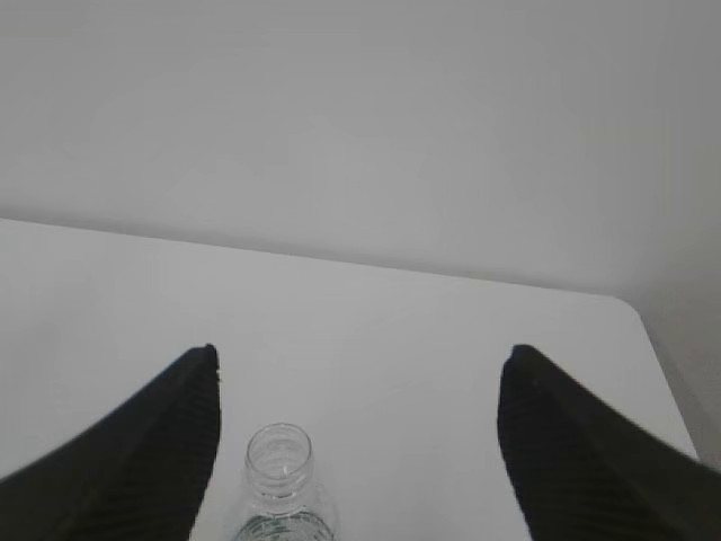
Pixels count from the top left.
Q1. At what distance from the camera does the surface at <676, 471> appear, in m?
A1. 0.074 metres or so.

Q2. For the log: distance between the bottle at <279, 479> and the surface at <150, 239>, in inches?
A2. That's roughly 17.9 inches.

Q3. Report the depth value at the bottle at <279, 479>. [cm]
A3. 23.5 centimetres.

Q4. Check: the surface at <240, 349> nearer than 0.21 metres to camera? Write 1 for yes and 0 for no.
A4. 0

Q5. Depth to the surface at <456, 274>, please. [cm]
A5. The depth is 63.0 centimetres.

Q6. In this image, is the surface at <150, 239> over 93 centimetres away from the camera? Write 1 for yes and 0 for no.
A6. 0

